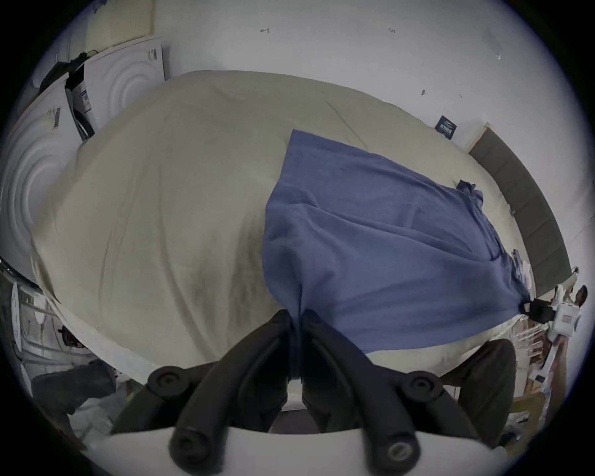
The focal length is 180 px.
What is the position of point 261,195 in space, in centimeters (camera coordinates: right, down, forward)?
(-4.3, -5.1, 20.1)

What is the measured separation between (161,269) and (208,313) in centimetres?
6.9

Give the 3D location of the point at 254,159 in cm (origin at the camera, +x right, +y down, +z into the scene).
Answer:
(-6.1, -11.4, 23.0)

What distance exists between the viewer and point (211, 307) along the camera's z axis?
0.137 metres

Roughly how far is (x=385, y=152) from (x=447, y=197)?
16.1 cm

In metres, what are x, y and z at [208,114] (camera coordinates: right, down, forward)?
(-0.192, -0.269, 0.285)

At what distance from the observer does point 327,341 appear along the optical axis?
0.071 meters

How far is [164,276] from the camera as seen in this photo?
138mm

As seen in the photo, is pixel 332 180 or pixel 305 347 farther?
pixel 332 180

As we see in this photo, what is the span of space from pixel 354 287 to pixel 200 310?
0.145 metres

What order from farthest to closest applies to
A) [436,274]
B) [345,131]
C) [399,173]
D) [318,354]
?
[345,131] > [399,173] > [436,274] > [318,354]

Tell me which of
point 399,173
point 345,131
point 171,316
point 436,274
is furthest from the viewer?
point 345,131

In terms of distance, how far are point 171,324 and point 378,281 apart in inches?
8.17

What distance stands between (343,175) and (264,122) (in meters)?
0.192

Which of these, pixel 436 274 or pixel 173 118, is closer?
pixel 436 274

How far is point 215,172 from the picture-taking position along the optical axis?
8.17 inches

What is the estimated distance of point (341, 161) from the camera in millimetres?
247

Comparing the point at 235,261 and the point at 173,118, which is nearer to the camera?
the point at 235,261

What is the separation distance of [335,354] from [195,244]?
0.526 feet

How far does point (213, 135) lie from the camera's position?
24.7cm

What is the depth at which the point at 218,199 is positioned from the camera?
0.189 metres

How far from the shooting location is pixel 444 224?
0.229m

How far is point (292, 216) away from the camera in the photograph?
177 mm
